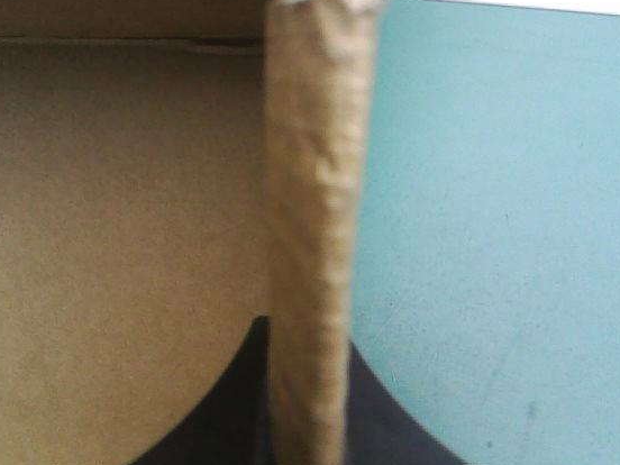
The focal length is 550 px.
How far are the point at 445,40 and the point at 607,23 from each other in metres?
0.137

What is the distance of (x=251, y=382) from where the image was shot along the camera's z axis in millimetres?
90

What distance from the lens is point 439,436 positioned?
0.402 m

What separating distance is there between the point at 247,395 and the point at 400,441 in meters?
0.024

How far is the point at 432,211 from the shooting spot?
46.1cm

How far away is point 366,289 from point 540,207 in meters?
0.151

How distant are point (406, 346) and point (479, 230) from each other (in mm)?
109

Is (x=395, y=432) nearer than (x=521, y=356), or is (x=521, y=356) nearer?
(x=395, y=432)

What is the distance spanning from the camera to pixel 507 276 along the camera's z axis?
16.99 inches

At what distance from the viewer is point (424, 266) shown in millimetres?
446

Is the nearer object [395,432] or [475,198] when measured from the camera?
[395,432]

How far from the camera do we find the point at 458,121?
0.485 metres

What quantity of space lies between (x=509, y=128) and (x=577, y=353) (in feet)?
0.615

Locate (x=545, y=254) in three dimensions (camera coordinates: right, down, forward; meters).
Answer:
(0.179, 0.016, 0.433)

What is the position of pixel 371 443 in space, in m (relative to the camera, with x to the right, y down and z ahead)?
(0.008, 0.028, 0.075)

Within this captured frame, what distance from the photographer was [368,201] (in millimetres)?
474

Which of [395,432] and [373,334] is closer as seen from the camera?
[395,432]

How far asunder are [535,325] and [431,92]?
0.217 m

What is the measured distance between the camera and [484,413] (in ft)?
1.317

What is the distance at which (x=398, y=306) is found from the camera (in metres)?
0.439

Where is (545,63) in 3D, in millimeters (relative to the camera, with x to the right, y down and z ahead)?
(205, -148, 491)
